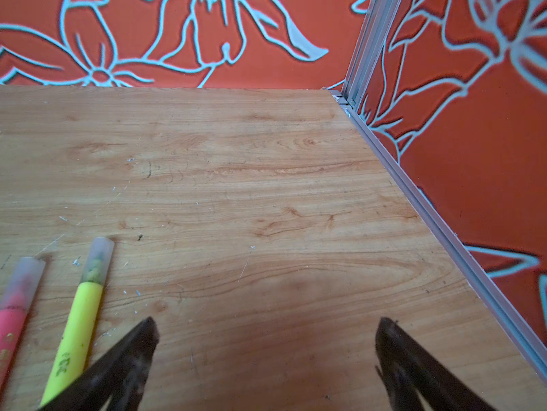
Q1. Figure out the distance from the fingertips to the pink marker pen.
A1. 0.168 metres.

